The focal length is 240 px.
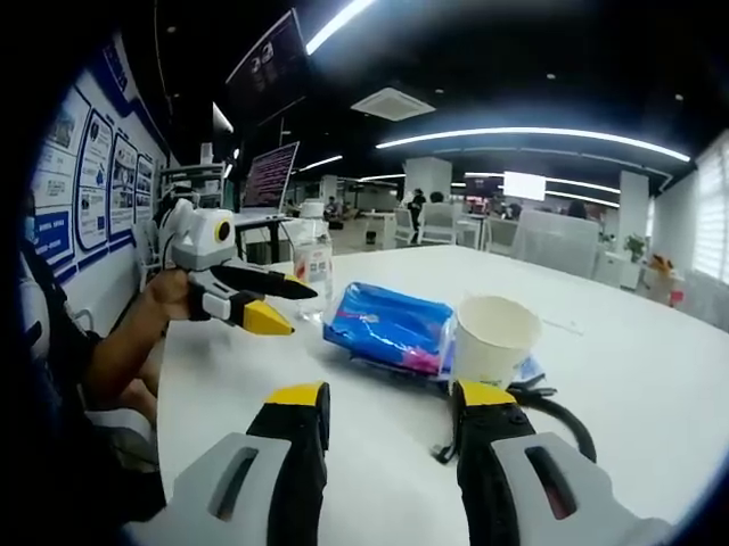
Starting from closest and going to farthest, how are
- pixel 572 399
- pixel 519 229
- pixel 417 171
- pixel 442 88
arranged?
pixel 572 399 < pixel 519 229 < pixel 442 88 < pixel 417 171

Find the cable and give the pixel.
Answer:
(547, 408)

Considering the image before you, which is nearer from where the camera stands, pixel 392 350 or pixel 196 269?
pixel 196 269

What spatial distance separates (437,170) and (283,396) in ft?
16.953

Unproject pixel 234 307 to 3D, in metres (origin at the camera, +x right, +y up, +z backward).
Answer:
(-0.111, -0.021, -0.150)

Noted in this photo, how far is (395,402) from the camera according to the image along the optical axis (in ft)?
0.697

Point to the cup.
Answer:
(494,340)

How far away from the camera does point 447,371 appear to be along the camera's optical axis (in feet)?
0.787

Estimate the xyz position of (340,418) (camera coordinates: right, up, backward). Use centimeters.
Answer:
(-4.1, -12.2, -18.7)

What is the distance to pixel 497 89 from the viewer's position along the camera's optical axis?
2054 millimetres

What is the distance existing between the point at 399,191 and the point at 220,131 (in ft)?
13.439

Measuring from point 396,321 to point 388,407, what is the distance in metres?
0.096

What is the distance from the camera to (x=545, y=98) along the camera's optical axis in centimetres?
189.4

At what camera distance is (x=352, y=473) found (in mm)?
132

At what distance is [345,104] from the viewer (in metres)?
2.918

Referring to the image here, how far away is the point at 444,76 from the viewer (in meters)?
2.045

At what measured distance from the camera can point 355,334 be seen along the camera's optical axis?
9.77 inches

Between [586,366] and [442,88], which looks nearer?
[586,366]

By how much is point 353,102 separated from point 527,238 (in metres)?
3.226
